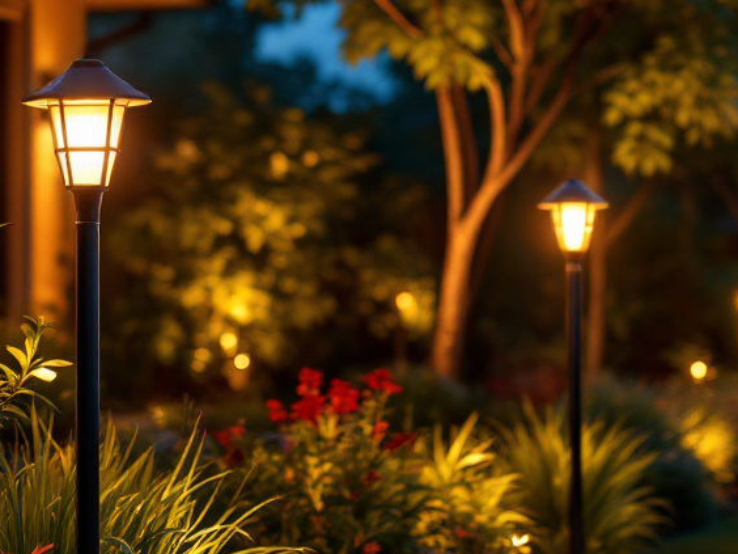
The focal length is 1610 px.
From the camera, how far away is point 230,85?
24941 mm

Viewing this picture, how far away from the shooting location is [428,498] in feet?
21.0

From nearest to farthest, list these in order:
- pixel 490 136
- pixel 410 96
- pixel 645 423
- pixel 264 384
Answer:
pixel 645 423 → pixel 264 384 → pixel 490 136 → pixel 410 96

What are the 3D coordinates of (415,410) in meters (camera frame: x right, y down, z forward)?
(0.30, 0.87, 10.50)

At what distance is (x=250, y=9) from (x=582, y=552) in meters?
5.50

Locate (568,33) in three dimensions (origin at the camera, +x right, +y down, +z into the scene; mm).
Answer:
(1681, -2047, 13653)

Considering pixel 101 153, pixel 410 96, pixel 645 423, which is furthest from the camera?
pixel 410 96

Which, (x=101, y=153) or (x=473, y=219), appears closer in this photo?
(x=101, y=153)

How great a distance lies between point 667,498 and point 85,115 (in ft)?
25.2

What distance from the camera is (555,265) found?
1897cm

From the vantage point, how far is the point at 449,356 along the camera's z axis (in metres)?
12.3

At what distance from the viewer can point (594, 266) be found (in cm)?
1620

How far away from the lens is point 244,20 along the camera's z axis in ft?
85.5

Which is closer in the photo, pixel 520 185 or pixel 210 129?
pixel 210 129

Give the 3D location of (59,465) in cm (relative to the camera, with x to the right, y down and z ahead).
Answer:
(-101, 61, 523)

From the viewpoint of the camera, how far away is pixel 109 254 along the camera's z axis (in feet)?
48.8

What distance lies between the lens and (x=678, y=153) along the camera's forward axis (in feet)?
54.9

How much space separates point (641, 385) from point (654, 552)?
14.6 feet

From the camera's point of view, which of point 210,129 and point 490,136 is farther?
point 490,136

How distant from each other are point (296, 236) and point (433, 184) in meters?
4.45

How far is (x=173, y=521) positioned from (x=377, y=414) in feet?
5.53

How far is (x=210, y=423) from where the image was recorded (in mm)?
9758

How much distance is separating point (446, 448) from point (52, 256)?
11.2 feet
